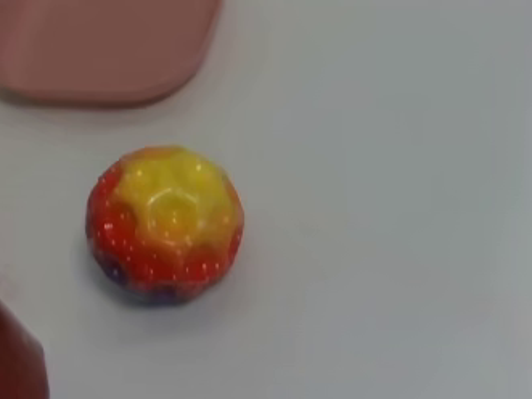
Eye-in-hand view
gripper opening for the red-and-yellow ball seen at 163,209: 68 mm.
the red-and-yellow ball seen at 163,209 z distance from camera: 420 mm.
